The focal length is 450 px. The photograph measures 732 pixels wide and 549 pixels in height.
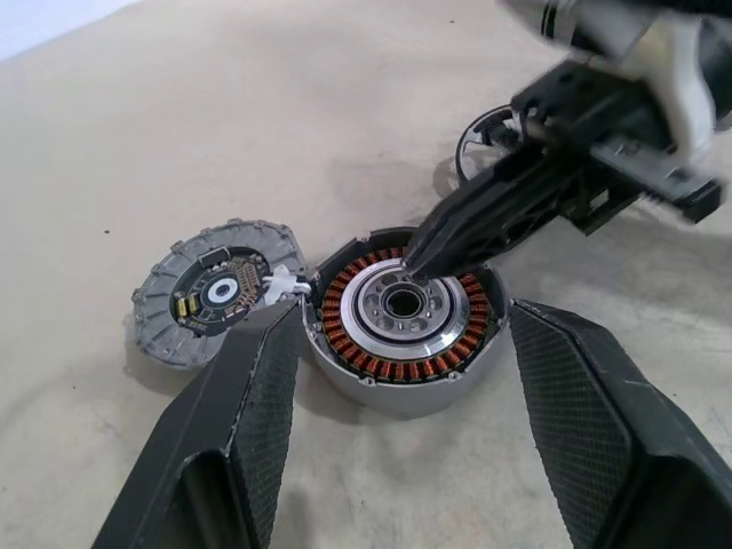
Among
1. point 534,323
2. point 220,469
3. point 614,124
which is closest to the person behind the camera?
point 220,469

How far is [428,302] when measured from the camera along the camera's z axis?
0.205 metres

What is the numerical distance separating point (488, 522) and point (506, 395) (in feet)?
0.176

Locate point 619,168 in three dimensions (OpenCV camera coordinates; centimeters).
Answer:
(8.6, -3.7, 15.1)

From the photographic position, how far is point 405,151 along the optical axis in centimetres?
32.9

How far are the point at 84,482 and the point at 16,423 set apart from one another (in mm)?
54

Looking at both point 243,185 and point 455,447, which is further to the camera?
point 243,185

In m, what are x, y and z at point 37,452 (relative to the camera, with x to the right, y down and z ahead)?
(-0.149, 0.079, 0.200)

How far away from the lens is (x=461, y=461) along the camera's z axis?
0.588 ft

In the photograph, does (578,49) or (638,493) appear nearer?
(638,493)

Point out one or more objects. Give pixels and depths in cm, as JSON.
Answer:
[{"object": "lid", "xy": [212, 295], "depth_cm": 22.6}, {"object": "motor housing", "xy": [400, 315], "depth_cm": 20.4}]

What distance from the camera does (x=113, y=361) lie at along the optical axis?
0.229m

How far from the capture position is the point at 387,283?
215 millimetres

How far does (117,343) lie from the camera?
0.237 metres

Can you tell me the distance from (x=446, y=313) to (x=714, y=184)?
10.6 centimetres

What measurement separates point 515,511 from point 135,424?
0.167 meters

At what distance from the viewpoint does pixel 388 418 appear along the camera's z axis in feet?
0.640

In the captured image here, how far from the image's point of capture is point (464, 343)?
191mm
